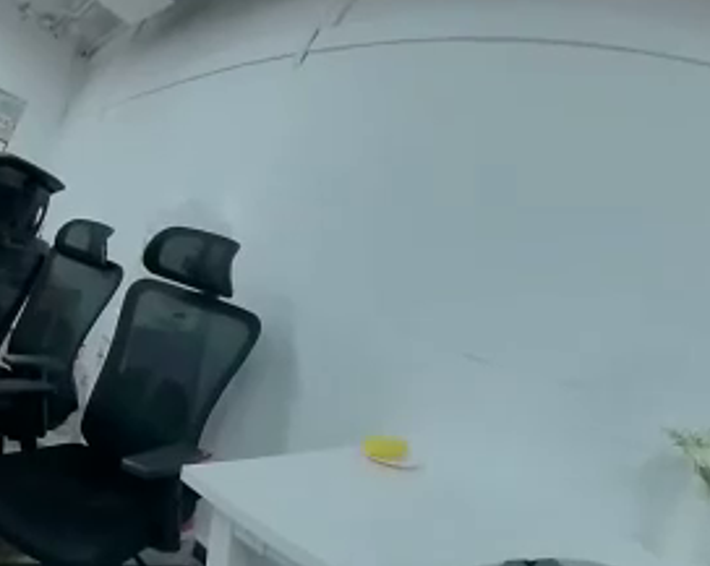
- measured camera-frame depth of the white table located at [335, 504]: 24.6 in
